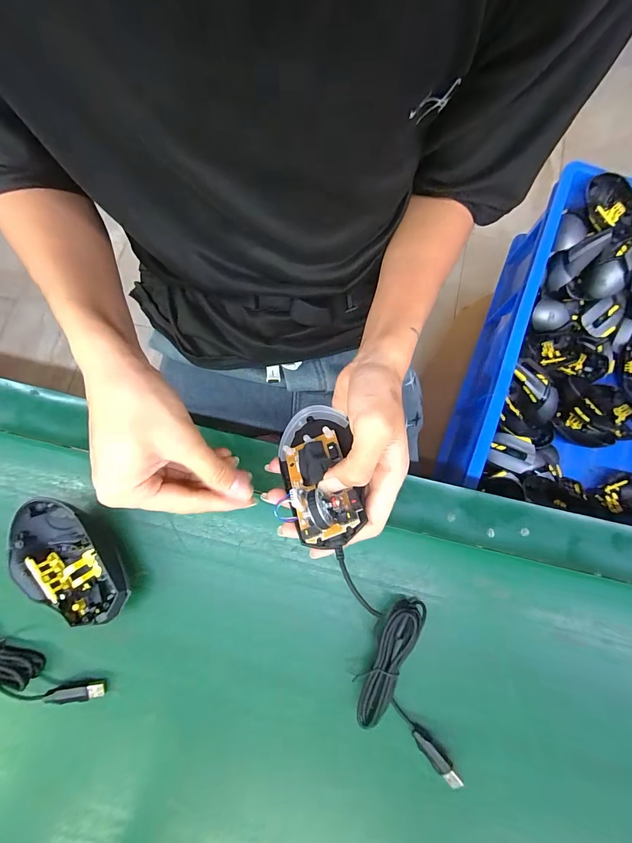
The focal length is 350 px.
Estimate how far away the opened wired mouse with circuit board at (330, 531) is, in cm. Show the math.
Edges: (313, 405), (446, 783)
Actual span ≈ 31.3 cm
Apparent span = √((446 - 313)² + (783 - 405)²) = 401 px
Distance = focal length × actual span / apparent span = 350 × 31.3 / 401 = 27.3 cm
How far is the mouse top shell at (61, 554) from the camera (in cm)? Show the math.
Edges: (68, 504), (69, 625)
Actual span ≈ 10.8 cm
Apparent span = √((69 - 68)² + (625 - 504)²) = 121 px
Distance = focal length × actual span / apparent span = 350 × 10.8 / 121 = 31.2 cm
